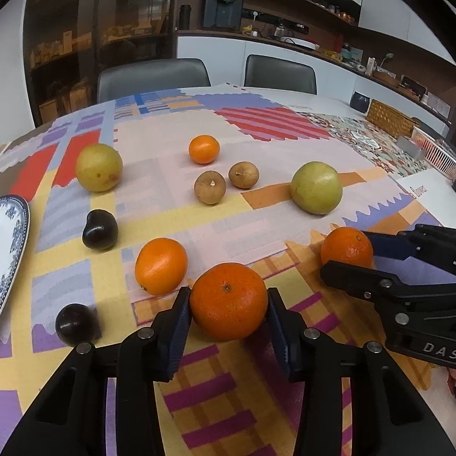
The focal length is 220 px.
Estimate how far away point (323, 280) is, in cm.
13.1
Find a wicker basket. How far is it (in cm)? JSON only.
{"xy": [383, 116], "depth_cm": 51.6}
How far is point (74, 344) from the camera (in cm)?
8.7
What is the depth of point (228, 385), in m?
0.095
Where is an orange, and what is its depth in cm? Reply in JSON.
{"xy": [229, 296], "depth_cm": 9.6}
